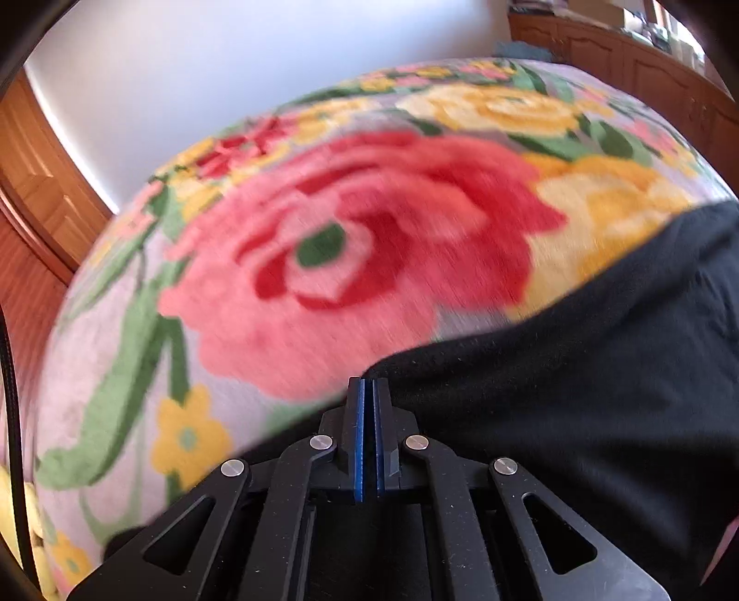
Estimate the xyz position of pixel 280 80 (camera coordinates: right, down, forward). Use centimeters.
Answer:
(-34.7, -93.9, 83.1)

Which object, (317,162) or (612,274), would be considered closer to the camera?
(612,274)

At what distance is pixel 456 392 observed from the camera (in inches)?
5.01

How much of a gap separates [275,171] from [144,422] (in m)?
0.304

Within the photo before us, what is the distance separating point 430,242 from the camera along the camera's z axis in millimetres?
183

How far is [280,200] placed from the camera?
266mm

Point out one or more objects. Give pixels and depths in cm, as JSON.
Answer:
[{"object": "black pants", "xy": [577, 393], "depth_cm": 11.2}, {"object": "floral bed", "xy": [347, 258], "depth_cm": 19.2}]

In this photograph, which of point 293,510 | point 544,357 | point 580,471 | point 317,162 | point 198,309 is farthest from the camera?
point 317,162

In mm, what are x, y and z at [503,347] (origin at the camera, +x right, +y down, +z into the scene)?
(65, 15, 128)

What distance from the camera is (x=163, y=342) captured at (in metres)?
0.202

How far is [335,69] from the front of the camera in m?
0.858

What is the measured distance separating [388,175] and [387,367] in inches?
7.25

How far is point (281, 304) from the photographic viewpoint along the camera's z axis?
0.185 metres

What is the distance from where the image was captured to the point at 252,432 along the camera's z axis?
0.141 meters

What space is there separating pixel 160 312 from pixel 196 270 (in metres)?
0.054

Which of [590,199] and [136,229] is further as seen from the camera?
[136,229]

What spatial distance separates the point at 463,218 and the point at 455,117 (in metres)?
0.221

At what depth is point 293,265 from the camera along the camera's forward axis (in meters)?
0.203
